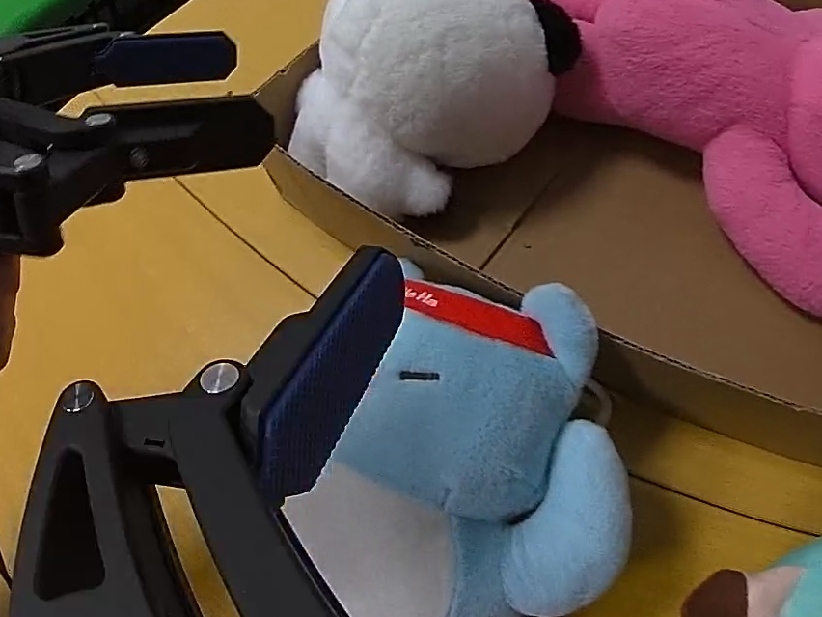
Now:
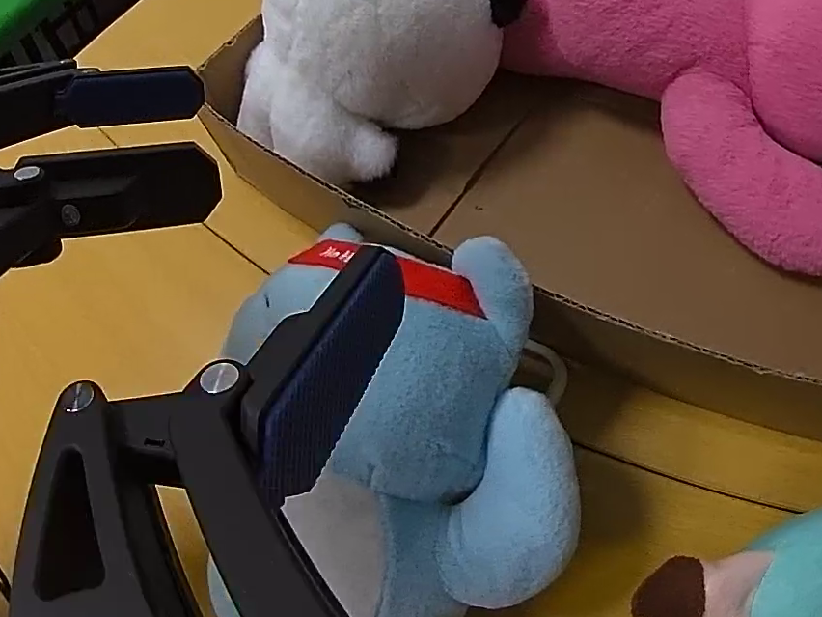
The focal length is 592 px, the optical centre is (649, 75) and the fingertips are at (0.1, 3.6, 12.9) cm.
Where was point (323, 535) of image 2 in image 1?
[398, 554]
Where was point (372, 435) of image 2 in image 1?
[452, 462]
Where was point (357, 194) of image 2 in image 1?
[416, 230]
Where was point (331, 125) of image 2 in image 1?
[389, 162]
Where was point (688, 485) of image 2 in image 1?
[718, 508]
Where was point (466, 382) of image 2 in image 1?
[537, 415]
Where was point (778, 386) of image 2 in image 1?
[810, 422]
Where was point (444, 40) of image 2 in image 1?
[503, 88]
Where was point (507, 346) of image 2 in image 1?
[572, 382]
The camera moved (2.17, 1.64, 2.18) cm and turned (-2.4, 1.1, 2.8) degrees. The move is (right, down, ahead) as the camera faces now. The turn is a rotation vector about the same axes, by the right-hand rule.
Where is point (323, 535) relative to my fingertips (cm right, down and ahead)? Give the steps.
In image 1: (398, 554)
Lens distortion: too large to triangulate
Depth by eye ≈ 12.2 cm
Right of the camera ≈ -10.3 cm
Down from the camera ≈ 14.5 cm
Offset = (right, down, depth) − fingertips = (-10.3, 14.5, 12.2) − (0.1, 3.6, 12.9) = (-10.4, 10.9, -0.7) cm
Would the fingertips close on that exact spot? no
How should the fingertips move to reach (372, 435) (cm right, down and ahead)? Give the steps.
In image 1: (452, 462)
Lens distortion: too large to triangulate
Depth by eye ≈ 14.0 cm
Right of the camera ≈ -8.3 cm
Down from the camera ≈ 10.9 cm
Offset = (right, down, depth) − fingertips = (-8.3, 10.9, 14.0) − (0.1, 3.6, 12.9) = (-8.4, 7.3, 1.1) cm
Would the fingertips close on that exact spot? no
